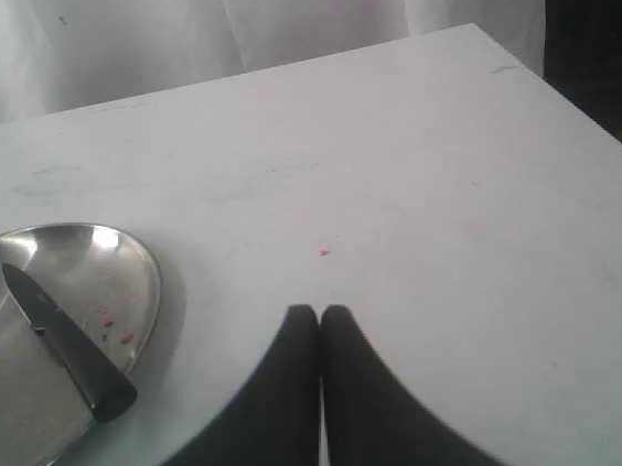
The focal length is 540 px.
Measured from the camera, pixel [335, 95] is 53.5 cm away.
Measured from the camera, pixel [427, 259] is 34.7 cm away.
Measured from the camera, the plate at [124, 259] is 38.6 cm away.
